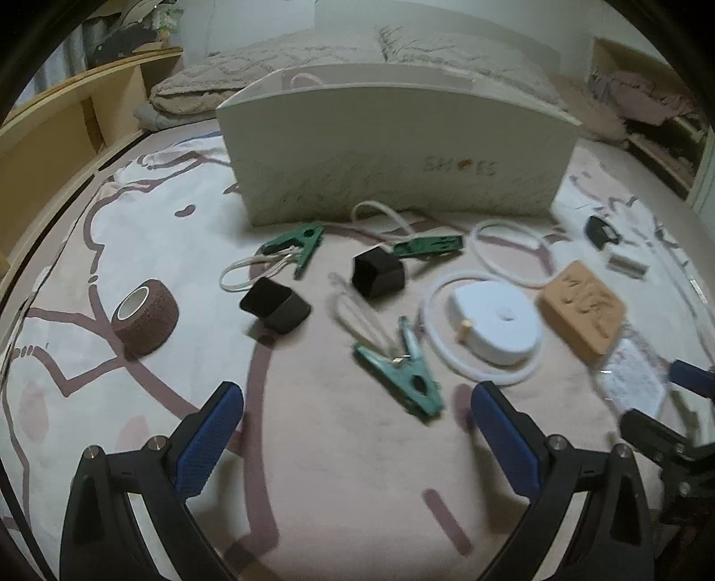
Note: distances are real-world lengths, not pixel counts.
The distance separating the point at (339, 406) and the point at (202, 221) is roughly 21.9 centimetres.
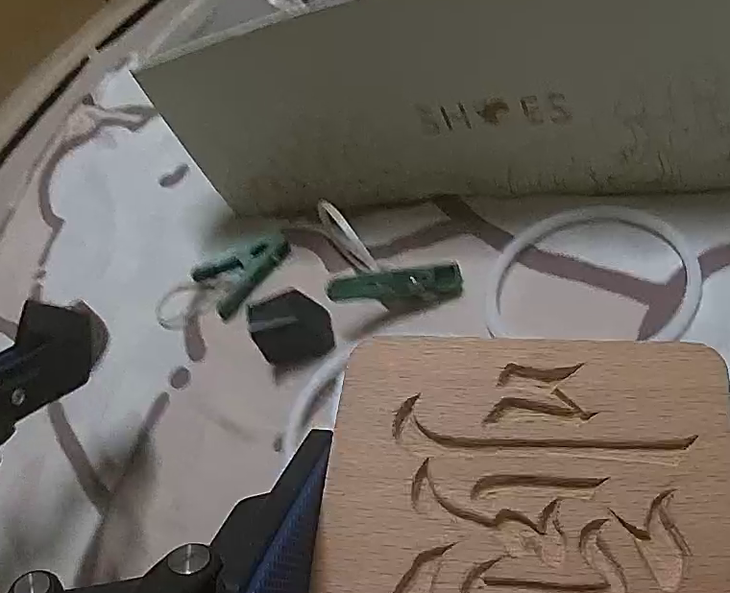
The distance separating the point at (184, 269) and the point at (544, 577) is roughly 28.5 centimetres.
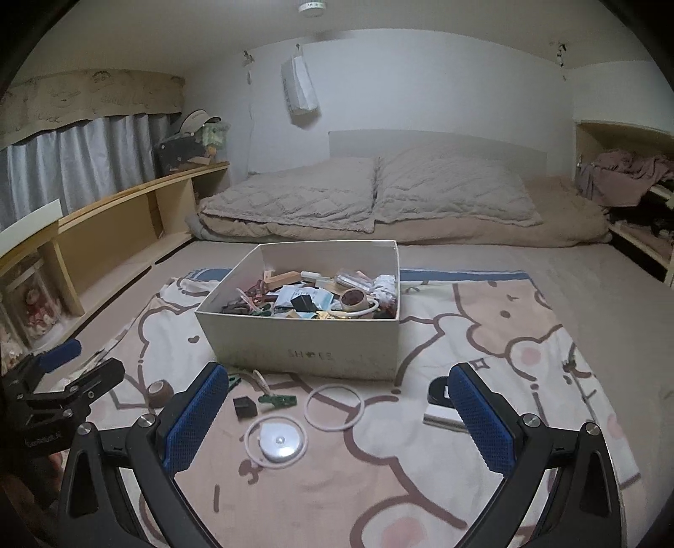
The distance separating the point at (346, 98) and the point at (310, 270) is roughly 93.7 centimetres.
